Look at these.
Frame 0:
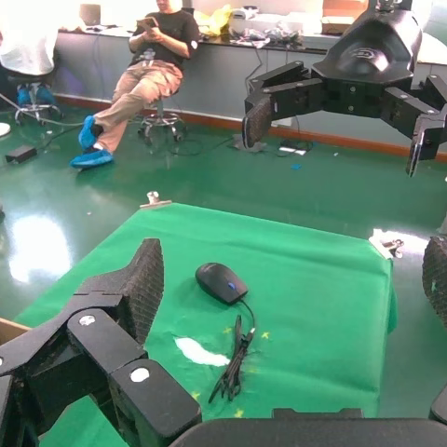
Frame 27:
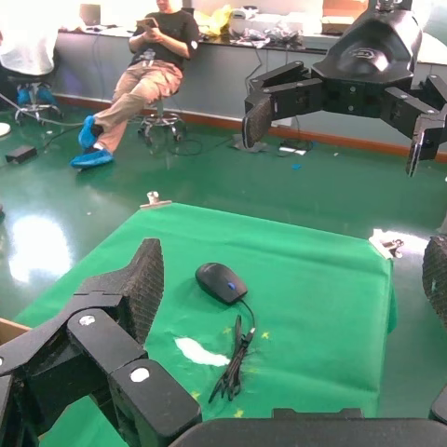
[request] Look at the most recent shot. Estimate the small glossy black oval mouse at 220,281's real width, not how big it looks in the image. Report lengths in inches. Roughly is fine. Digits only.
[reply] 2
